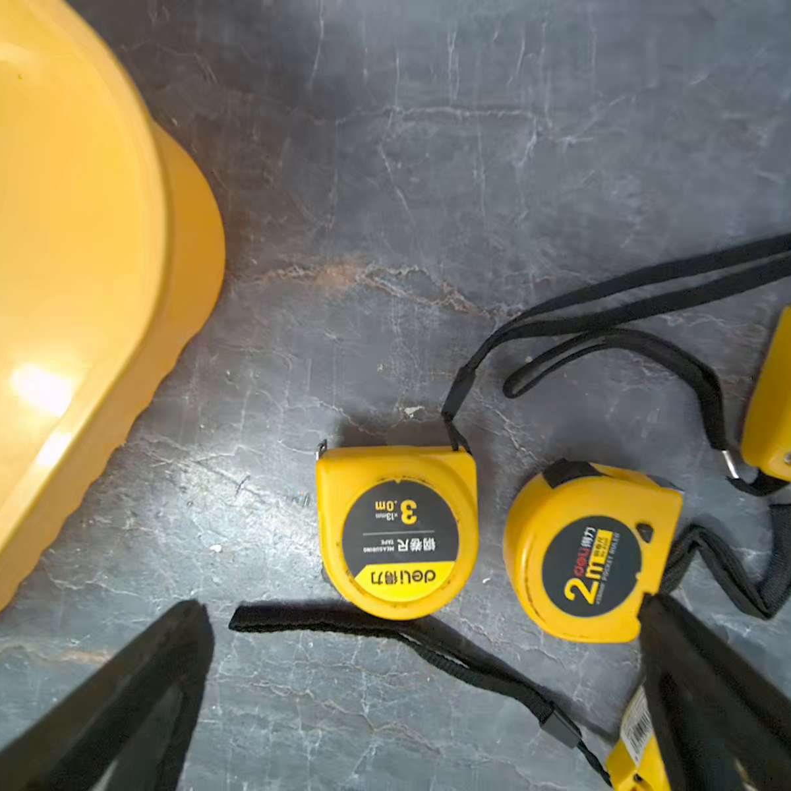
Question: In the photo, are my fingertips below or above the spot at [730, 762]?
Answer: above

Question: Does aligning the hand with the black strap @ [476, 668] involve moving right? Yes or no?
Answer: yes

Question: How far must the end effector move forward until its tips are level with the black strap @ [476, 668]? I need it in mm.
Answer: 53 mm

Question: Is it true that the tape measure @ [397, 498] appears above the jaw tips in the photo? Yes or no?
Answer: yes

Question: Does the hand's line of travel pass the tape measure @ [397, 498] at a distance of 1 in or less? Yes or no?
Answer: yes

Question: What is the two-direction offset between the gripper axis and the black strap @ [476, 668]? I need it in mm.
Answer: 22 mm to the right, then 93 mm down

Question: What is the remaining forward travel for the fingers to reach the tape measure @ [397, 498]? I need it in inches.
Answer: 2.1 in

